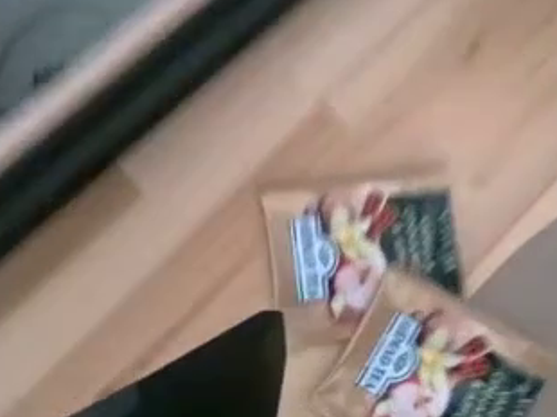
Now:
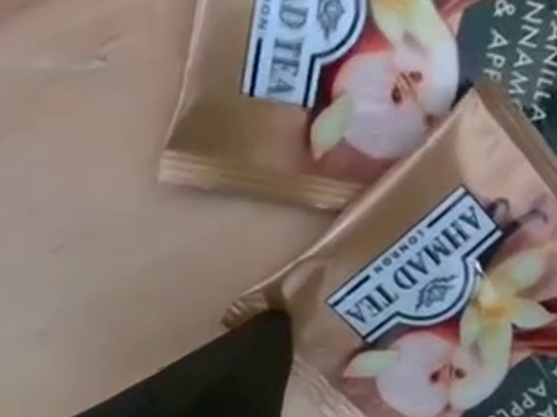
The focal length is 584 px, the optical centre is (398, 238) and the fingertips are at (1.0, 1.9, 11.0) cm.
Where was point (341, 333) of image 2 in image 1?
[365, 397]
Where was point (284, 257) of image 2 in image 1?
[329, 367]
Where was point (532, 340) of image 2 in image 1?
[458, 371]
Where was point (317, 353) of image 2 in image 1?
[356, 410]
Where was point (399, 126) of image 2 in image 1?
[366, 292]
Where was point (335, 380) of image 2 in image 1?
out of view
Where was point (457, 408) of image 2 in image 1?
out of view
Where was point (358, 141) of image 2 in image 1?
[349, 305]
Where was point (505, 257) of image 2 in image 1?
[427, 336]
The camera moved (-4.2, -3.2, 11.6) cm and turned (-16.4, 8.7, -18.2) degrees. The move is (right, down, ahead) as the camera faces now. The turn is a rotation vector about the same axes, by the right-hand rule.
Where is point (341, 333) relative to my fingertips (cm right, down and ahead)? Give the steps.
In image 1: (365, 397)
Lens distortion: small
With the camera's turn undone = (365, 397) rotated by (16.4, -8.7, 18.2) degrees = (256, 198)
Shift in y = 198 − 333 = -135 px
Pixels from centre = 198 − 238 = -40 px
Depth = (focal length × move down − pixels from centre × move ahead) ÷ shift = (584 × (-3.2) − (-40) × 11.6) ÷ (-135) = (-1868.8 − (-464)) ÷ (-135) = -1404.8 ÷ (-135) = 10.4 cm
Right of the camera = (x − centre x) × depth ÷ focal length = (341 − 398) × 10.4 ÷ 584 = -1.0 cm
Down from the camera = (y − centre y) × depth ÷ focal length = (333 − 238) × 10.4 ÷ 584 = 1.7 cm
Offset = (right, down, depth) − fingertips = (-1.0, 1.7, 10.4) − (1.0, 1.9, 11.0) = (-2.0, -0.2, -0.6) cm
Is that point where the fingertips would close? maybe
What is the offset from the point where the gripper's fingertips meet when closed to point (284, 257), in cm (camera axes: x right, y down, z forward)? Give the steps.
In image 1: (329, 367)
Lens distortion: small
With the camera's turn undone = (329, 367) rotated by (16.4, -8.7, 18.2) degrees = (228, 159)
Shift in y = 159 − 257 = -98 px
Pixels from centre = 159 − 238 = -79 px
Depth = (focal length × move down − pixels from centre × move ahead) ÷ shift = (584 × (-3.2) − (-79) × 11.6) ÷ (-98) = (-1868.8 − (-916.4)) ÷ (-98) = -952.4 ÷ (-98) = 9.7 cm
Right of the camera = (x − centre x) × depth ÷ focal length = (284 − 398) × 9.7 ÷ 584 = -1.9 cm
Down from the camera = (y − centre y) × depth ÷ focal length = (257 − 238) × 9.7 ÷ 584 = 0.3 cm
Offset = (right, down, depth) − fingertips = (-1.9, 0.3, 9.7) − (1.0, 1.9, 11.0) = (-2.9, -1.6, -1.3) cm
Is that point where the fingertips would close? no
